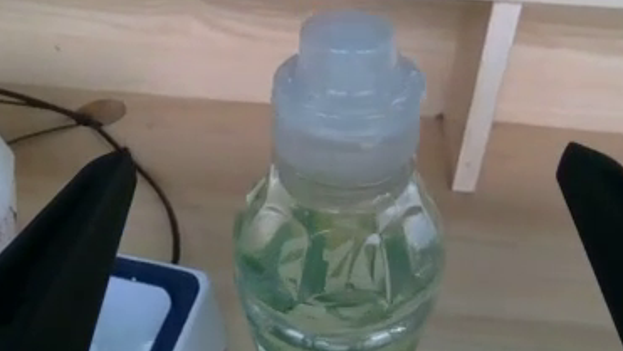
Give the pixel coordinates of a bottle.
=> (338, 303)
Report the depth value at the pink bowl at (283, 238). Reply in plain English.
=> No pink bowl in view, so I can't say.
